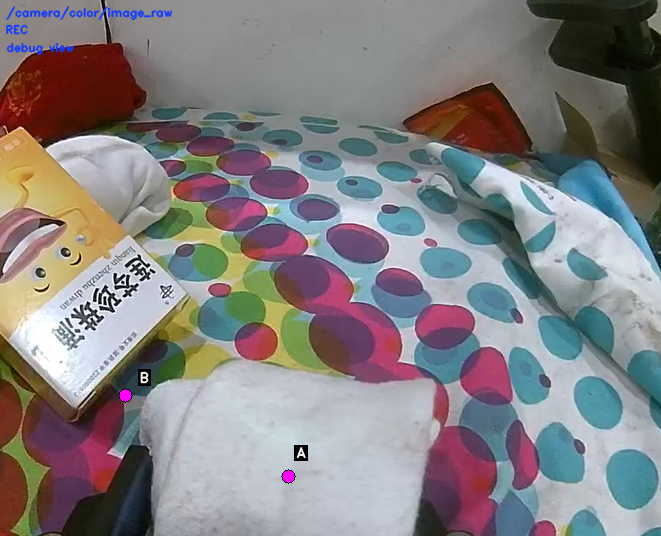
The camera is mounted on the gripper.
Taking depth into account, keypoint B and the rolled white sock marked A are 8.3 cm apart.
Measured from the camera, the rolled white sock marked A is 6.5 cm away.
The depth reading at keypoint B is 12.4 cm.
